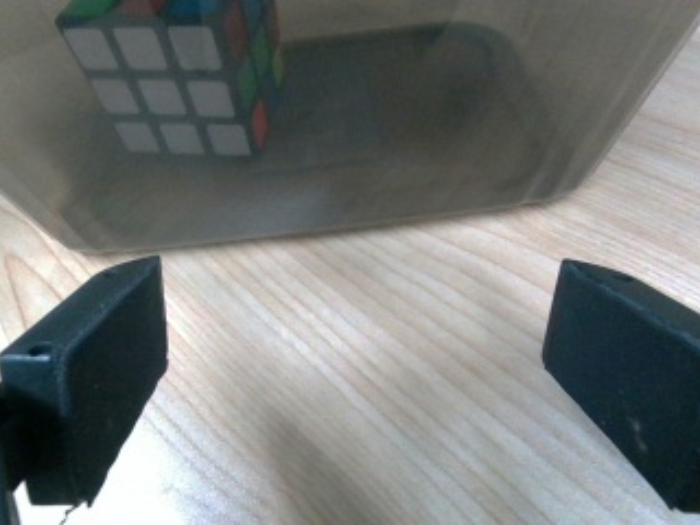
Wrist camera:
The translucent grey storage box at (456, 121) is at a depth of 12.9 centimetres.
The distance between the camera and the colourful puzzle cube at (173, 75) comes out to 10.4 centimetres.
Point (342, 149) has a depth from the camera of 13.1 centimetres.
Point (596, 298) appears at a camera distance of 8.6 centimetres.
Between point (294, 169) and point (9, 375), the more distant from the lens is point (294, 169).
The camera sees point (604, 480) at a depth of 12.0 centimetres.
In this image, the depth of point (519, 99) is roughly 12.6 centimetres.
